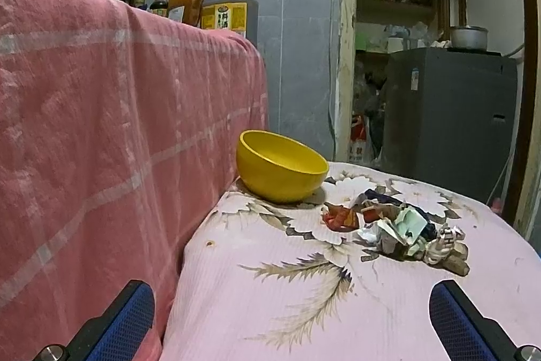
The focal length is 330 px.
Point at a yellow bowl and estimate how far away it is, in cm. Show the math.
Position in the image: (279, 168)
Edges: (236, 153), (320, 184)
Size in the image = √((320 − 236)² + (184 − 153)²) = 90 px
Actual size ≈ 12.2 cm
Distance = focal length × actual size ÷ size in the image = 330 × 12.2 ÷ 90 = 44.7 cm
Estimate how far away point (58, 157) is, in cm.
14.6
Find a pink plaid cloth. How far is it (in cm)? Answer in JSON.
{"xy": [47, 139], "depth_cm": 13.5}
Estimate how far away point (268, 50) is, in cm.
85.6
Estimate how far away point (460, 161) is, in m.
1.286
